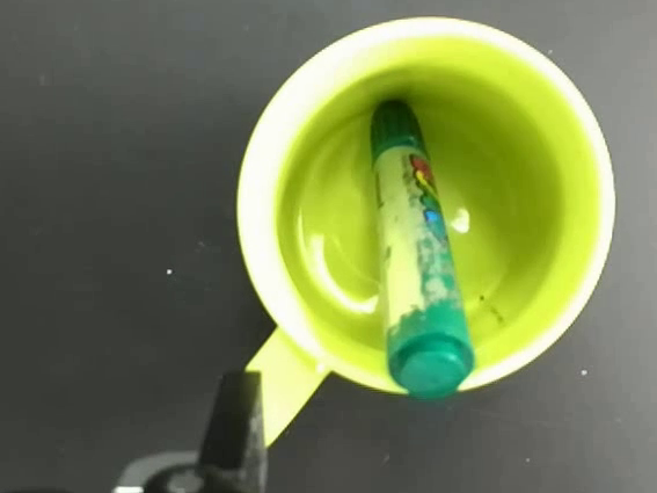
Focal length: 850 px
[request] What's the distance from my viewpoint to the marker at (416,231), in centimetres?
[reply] About 21.0 cm.
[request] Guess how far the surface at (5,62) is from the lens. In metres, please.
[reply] About 0.296 m.
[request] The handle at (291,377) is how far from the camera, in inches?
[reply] About 8.2 in.
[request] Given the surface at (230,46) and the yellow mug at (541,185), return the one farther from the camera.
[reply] The surface at (230,46).
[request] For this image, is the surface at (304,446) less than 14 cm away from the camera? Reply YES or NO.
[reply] NO.
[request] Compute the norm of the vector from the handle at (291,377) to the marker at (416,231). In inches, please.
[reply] About 1.9 in.
